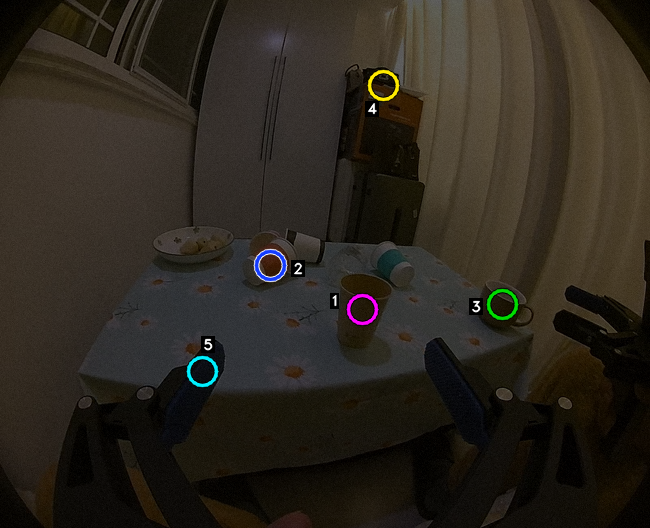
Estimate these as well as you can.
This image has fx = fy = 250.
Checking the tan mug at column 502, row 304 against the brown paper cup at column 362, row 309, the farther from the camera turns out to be the tan mug.
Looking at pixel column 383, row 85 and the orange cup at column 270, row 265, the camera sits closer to the orange cup at column 270, row 265.
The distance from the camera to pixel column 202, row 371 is 3.3 in.
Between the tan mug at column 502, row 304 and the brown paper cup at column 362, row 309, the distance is 11.5 in.
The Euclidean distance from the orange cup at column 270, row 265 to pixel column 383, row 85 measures 58.7 in.
